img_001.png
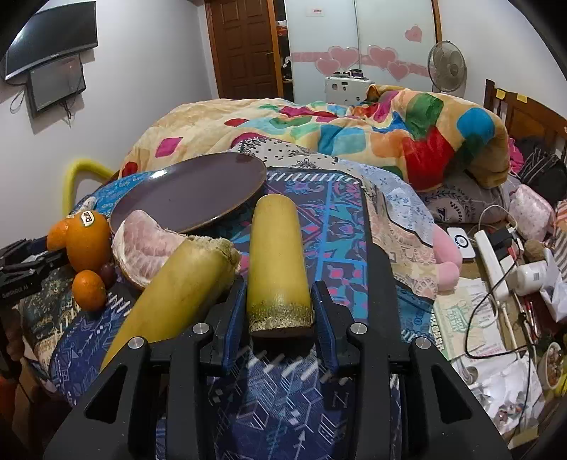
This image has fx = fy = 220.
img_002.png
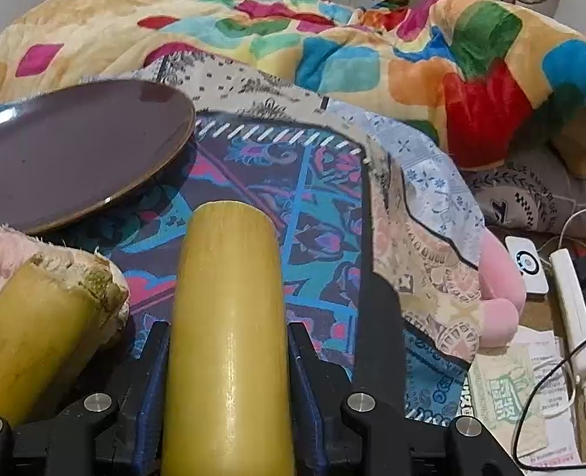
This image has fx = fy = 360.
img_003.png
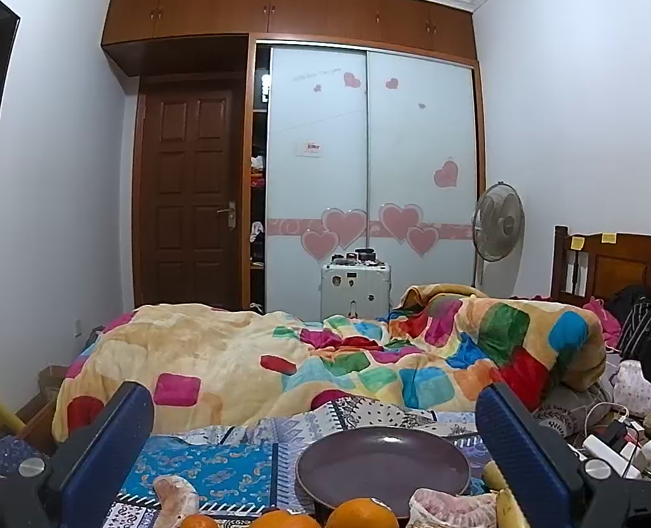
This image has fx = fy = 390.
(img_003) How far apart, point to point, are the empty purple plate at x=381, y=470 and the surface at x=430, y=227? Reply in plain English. The empty purple plate at x=381, y=470 and the surface at x=430, y=227 sit about 83.7 inches from each other.
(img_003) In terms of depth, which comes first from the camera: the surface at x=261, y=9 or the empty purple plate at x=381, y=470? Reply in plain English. Checking the surface at x=261, y=9 against the empty purple plate at x=381, y=470, the one with less depth is the empty purple plate at x=381, y=470.
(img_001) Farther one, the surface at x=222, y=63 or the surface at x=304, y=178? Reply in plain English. Of the surface at x=222, y=63 and the surface at x=304, y=178, the more distant from the viewpoint is the surface at x=222, y=63.
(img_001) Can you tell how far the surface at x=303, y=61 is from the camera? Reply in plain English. The distance between the lens and the surface at x=303, y=61 is 58.4 inches.
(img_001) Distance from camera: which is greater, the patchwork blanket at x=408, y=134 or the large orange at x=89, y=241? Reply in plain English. Between the patchwork blanket at x=408, y=134 and the large orange at x=89, y=241, the greater distance from the camera belongs to the patchwork blanket.
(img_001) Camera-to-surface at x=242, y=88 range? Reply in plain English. The camera sees the surface at x=242, y=88 at a depth of 87.6 inches.
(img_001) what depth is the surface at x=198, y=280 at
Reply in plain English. Seen from the camera, the surface at x=198, y=280 lies at a depth of 3.9 inches.
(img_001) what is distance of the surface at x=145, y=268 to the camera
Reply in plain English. Along the camera's viewing axis, the surface at x=145, y=268 is 5.1 inches out.
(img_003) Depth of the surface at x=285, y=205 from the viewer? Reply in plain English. Looking through the camera, the surface at x=285, y=205 is about 89.7 inches away.
